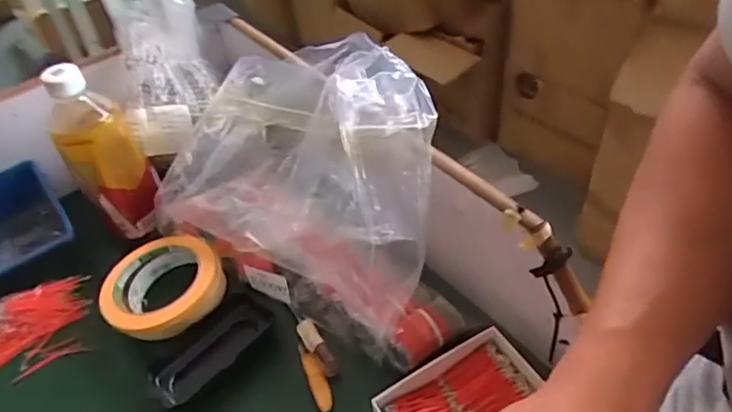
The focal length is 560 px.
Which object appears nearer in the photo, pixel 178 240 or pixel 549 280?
pixel 549 280

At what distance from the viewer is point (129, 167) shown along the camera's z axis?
535 mm

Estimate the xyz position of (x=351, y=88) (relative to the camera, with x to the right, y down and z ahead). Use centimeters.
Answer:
(-1.0, -8.6, 41.0)

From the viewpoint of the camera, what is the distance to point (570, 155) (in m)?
1.581

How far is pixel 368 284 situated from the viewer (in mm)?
470

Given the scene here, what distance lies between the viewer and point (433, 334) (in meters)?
0.452

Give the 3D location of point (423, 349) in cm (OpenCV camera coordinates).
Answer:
(4.6, 11.5, 44.7)

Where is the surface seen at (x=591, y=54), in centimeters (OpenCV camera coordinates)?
(54.9, -37.0, 135.9)

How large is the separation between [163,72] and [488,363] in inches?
16.44

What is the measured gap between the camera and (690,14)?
3.486 ft

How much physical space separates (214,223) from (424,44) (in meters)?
1.214

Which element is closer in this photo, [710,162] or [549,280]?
[710,162]

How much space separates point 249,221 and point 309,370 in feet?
0.458

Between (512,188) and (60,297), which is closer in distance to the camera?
(60,297)

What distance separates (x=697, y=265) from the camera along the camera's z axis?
0.986 feet

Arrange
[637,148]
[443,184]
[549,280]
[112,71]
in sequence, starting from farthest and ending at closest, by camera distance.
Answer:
[637,148] > [112,71] > [443,184] > [549,280]

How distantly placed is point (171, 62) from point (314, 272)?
0.968 ft

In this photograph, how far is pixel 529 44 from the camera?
4.165ft

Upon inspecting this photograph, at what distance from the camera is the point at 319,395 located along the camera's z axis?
1.467ft

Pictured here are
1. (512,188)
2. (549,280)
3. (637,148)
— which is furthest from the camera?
(512,188)

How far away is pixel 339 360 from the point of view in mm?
460

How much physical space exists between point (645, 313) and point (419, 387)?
0.197 meters

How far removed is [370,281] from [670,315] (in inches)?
9.43
